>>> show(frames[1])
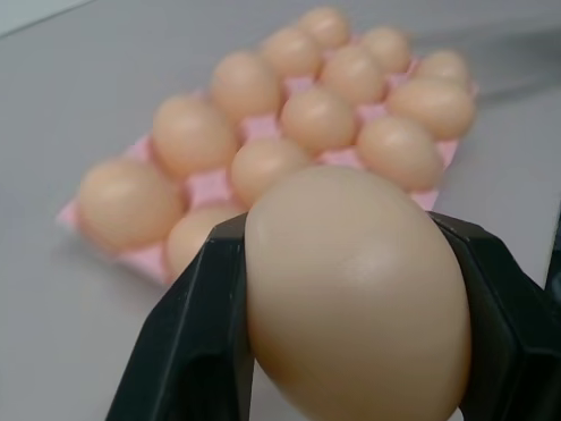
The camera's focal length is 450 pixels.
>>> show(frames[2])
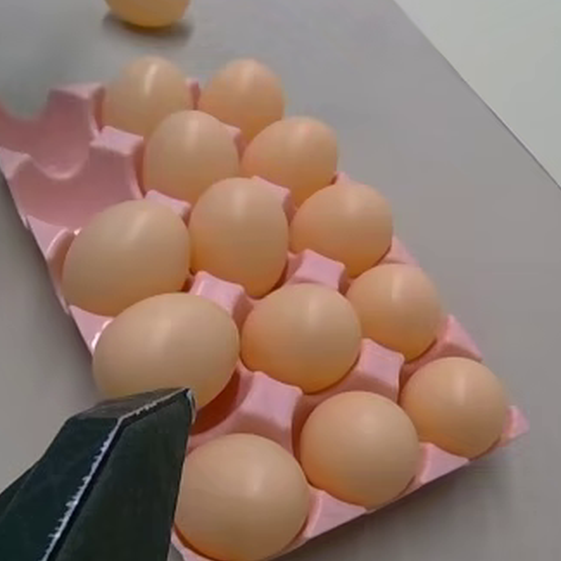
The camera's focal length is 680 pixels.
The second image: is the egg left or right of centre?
Right.
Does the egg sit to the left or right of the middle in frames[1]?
Left.
